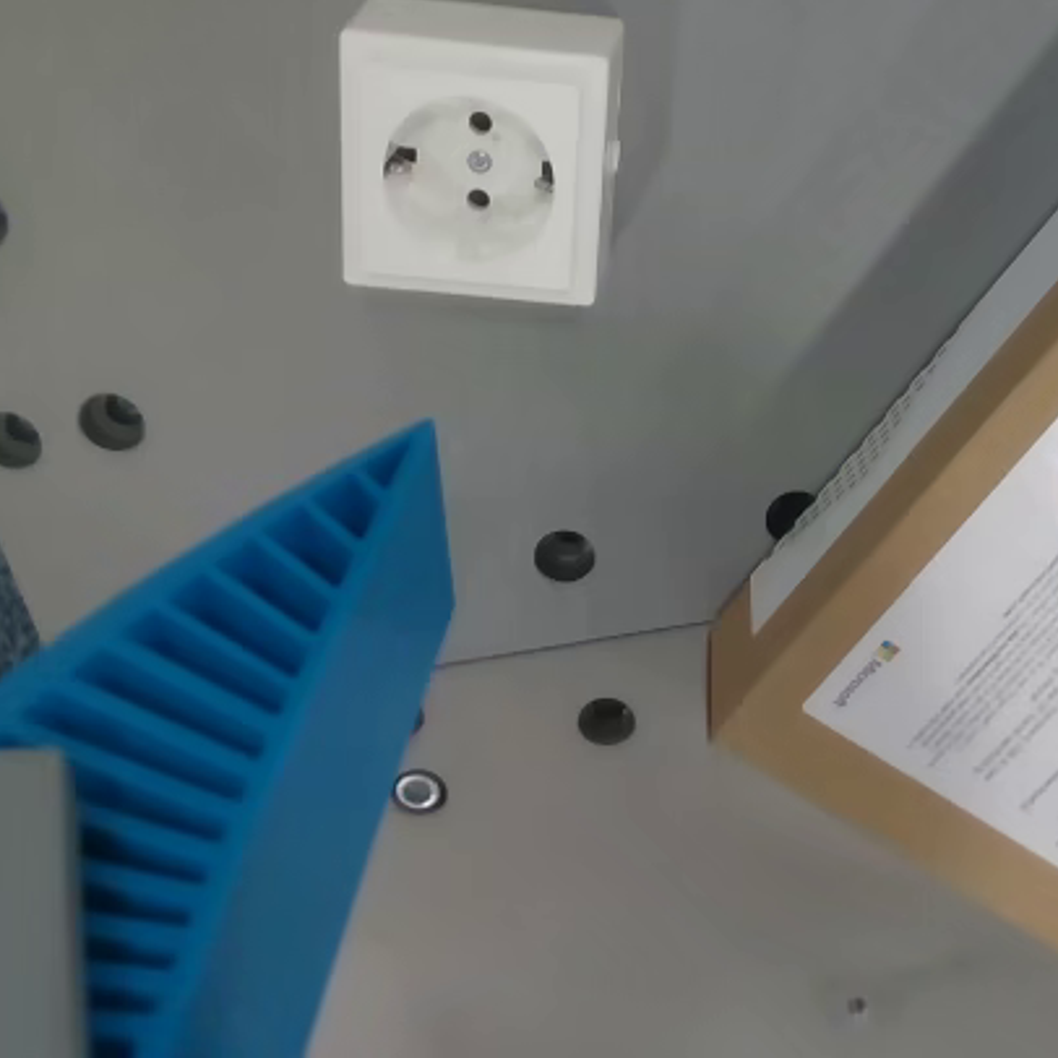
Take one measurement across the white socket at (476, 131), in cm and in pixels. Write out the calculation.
True span ≈ 7.1 cm
Opposite edges: (462, 292), (487, 6)
Apparent span = √((487 − 462)² + (292 − 6)²) = 287 px
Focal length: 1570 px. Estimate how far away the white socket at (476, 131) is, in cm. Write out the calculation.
Distance = focal length × true span ÷ apparent span = 1570 × 7.1 ÷ 287 = 38.8 cm
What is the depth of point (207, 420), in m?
0.450
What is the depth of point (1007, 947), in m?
0.539
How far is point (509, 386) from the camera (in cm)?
44.8
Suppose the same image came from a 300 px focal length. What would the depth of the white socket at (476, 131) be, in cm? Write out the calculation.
Distance = focal length × true span ÷ apparent span = 300 × 7.1 ÷ 287 = 7.4 cm
